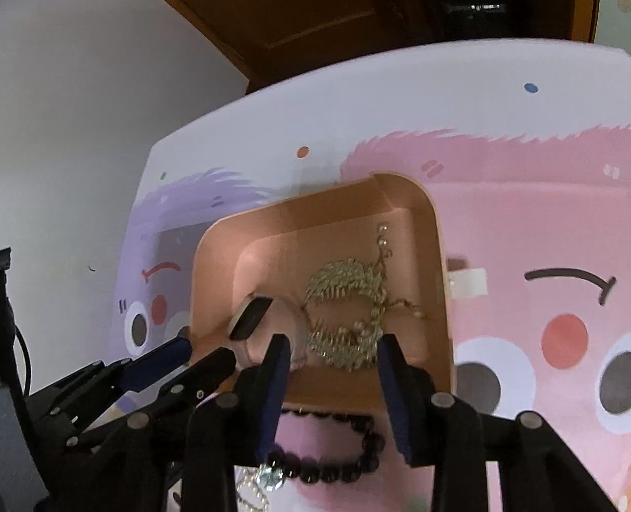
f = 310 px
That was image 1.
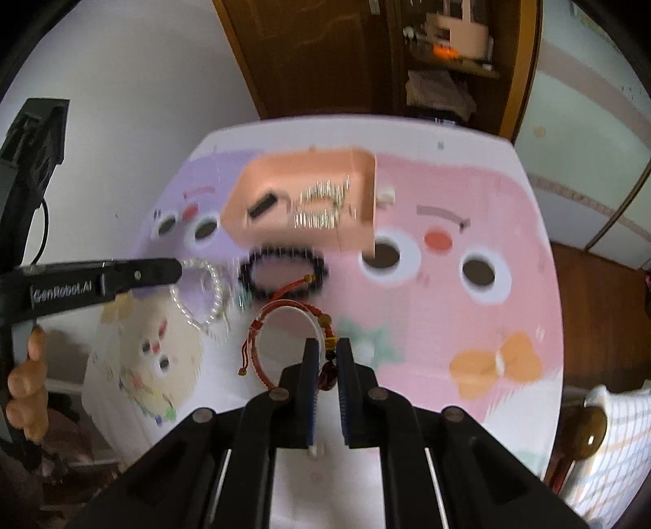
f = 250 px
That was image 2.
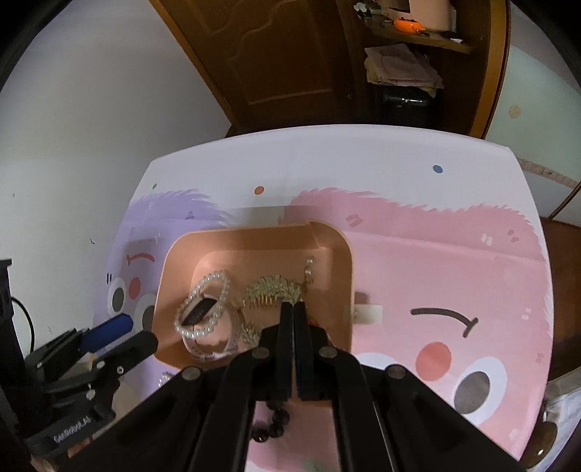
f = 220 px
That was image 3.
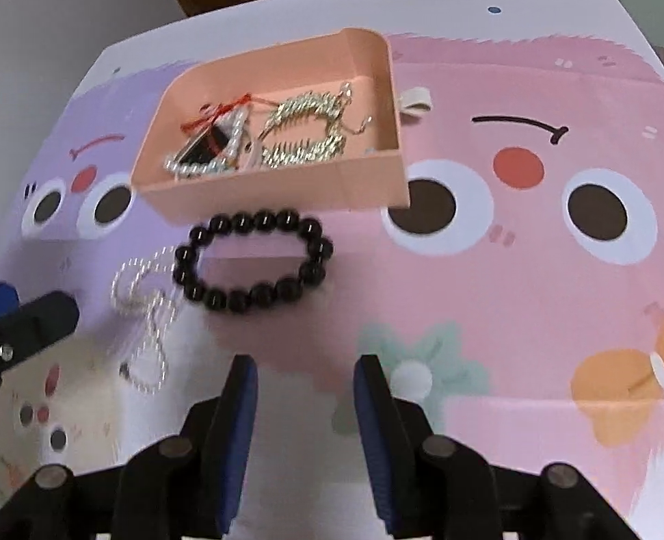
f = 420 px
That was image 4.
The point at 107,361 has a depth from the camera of 24.5 cm.
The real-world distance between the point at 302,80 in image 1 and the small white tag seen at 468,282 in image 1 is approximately 27.2 cm.
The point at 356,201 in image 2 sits 29.8 cm from the camera.
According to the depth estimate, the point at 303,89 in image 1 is 28.8 cm from the camera.
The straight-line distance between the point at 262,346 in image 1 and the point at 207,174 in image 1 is 20.6 cm.
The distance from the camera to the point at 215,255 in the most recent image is 26.2 cm.
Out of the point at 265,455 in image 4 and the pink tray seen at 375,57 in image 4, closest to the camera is the point at 265,455 in image 4.
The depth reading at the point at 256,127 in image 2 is 43.9 cm.
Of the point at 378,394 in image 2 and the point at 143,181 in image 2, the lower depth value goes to the point at 378,394 in image 2.
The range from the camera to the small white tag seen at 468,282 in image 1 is 14.5 cm.
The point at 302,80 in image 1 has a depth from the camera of 29.3 cm.
